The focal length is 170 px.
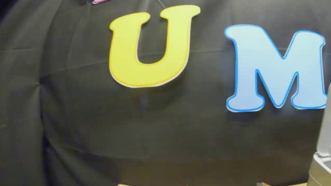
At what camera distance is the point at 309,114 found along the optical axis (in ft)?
1.271

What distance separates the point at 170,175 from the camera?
1.822ft

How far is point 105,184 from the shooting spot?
2.146 ft

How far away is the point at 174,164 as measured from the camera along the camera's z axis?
0.546 m

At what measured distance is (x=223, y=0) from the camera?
1.592ft

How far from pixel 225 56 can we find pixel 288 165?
19.74 inches

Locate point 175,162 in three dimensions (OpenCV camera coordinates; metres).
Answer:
(0.021, 0.274, 0.545)

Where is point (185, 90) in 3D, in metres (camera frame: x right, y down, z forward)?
(0.063, -0.009, 0.526)

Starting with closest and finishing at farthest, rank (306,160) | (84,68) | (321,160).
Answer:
(321,160), (306,160), (84,68)

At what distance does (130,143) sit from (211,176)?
32.6 centimetres

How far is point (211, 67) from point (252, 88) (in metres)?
0.148

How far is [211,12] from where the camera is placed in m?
0.501

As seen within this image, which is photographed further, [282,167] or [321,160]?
[282,167]

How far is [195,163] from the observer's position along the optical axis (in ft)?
1.728

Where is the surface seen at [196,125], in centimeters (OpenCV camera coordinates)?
(9.8, 11.8, 52.1)

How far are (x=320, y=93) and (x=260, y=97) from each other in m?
0.213

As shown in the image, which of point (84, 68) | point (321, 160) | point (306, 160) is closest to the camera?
point (321, 160)

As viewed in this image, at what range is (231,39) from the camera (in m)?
0.477

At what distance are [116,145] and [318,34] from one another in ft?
2.803

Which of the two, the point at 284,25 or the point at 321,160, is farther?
the point at 284,25

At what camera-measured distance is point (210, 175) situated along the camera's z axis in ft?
1.695

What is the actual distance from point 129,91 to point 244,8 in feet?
1.640

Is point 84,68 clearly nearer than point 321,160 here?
No
